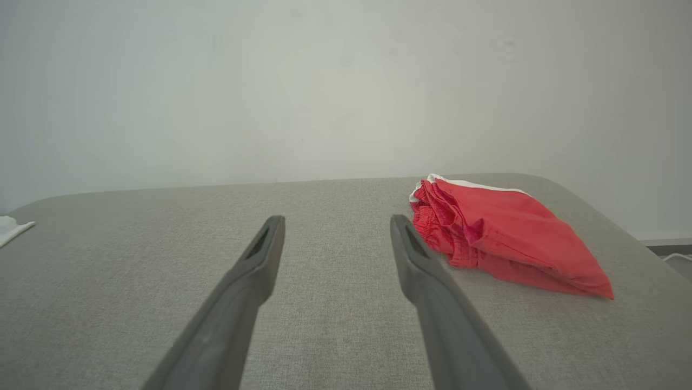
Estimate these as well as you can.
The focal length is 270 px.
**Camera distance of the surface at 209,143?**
about 23.7 in

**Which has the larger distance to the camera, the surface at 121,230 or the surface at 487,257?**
the surface at 121,230

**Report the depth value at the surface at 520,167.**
about 23.4 in

